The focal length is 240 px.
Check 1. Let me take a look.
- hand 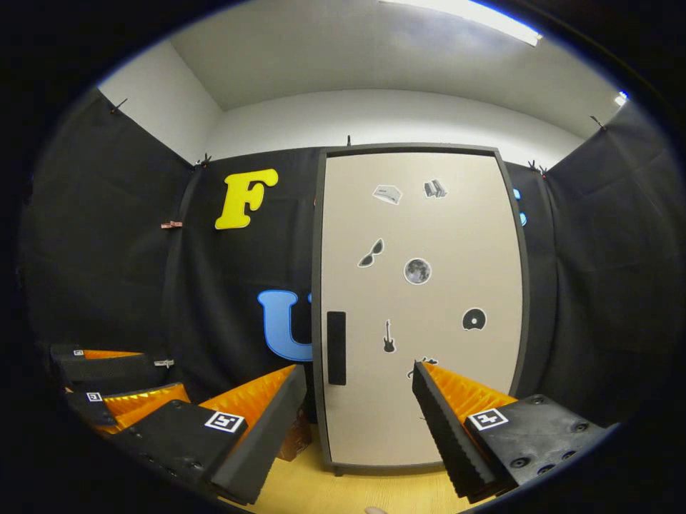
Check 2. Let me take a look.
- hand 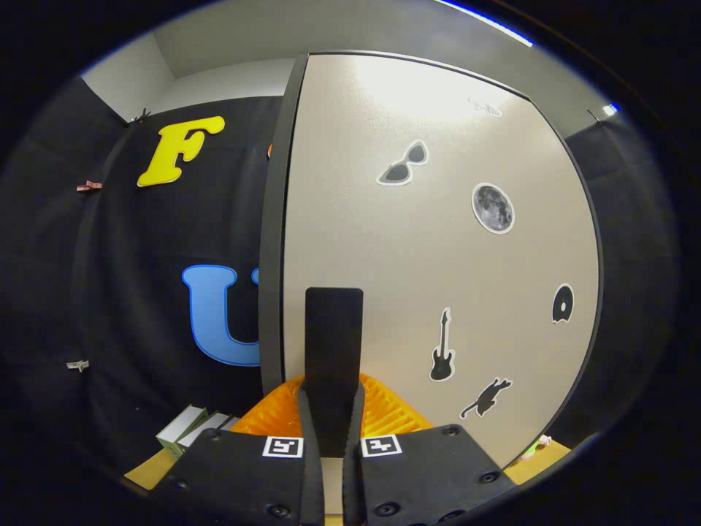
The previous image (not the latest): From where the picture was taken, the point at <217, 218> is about 35.6 inches away.
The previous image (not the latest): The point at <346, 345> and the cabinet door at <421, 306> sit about 5.7 inches from each other.
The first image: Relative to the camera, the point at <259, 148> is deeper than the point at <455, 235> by 37.5 inches.
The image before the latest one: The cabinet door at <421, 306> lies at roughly 13.6 inches from the camera.
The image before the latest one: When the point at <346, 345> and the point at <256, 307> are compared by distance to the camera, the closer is the point at <346, 345>.
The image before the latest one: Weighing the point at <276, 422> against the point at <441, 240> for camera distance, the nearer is the point at <276, 422>.
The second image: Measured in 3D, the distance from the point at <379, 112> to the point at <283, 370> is 9.8 inches.
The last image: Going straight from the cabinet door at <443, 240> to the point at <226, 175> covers 25.0 inches.
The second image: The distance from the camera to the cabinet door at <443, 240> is 6.2 inches.
